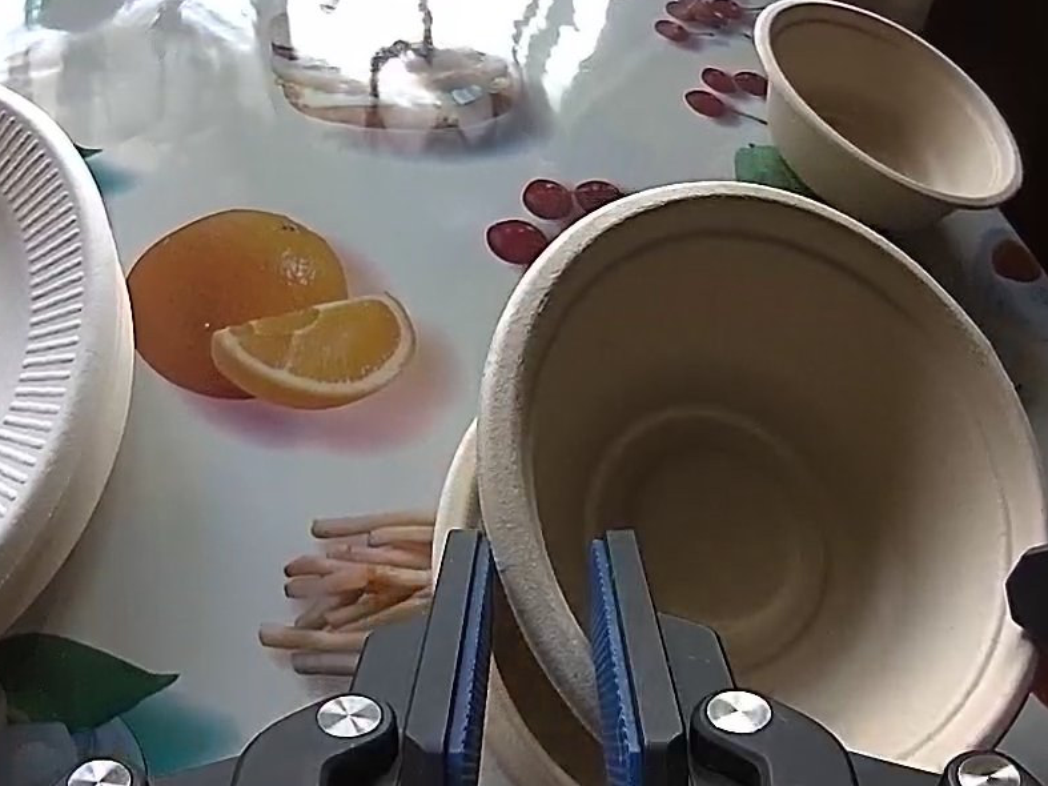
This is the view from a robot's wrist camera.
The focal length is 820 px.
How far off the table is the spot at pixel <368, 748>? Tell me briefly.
It's 0.099 metres up.
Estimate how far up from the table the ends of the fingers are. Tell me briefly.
The drop is 0.065 metres.
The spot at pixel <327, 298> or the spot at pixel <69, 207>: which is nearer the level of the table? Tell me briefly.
The spot at pixel <327, 298> is lower.
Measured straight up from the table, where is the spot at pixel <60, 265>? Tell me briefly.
Its height is 0.030 metres.
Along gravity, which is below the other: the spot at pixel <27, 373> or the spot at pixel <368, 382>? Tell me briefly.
The spot at pixel <368, 382> is lower.
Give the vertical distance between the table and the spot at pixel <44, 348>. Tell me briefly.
Its height is 0.028 metres.
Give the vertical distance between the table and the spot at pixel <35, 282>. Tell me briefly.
It's 0.028 metres up.
